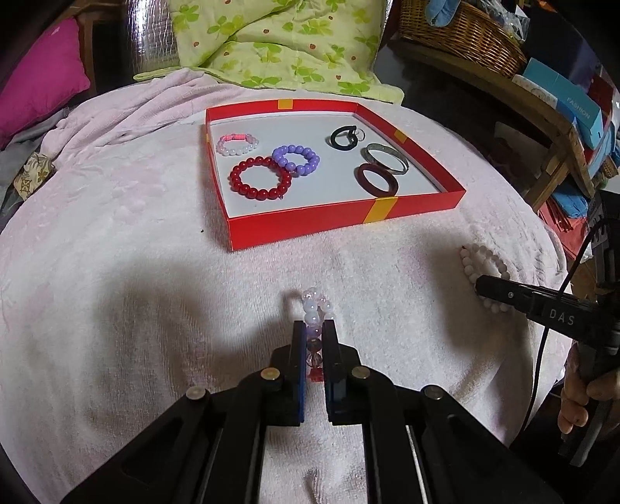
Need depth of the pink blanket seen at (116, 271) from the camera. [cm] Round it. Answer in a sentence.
The pink blanket seen at (116, 271) appears at a camera distance of 14 centimeters.

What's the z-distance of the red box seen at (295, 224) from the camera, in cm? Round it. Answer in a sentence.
The z-distance from the camera to the red box seen at (295, 224) is 17 centimeters.

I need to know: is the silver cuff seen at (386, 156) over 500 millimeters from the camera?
Nope

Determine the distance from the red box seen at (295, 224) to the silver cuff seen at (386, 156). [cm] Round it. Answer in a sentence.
The 3D distance between the red box seen at (295, 224) and the silver cuff seen at (386, 156) comes to 20 centimeters.

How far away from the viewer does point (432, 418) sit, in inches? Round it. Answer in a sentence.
The estimated depth of point (432, 418) from the camera is 2 inches.

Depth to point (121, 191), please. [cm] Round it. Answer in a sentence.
Point (121, 191) has a depth from the camera of 19 centimeters.

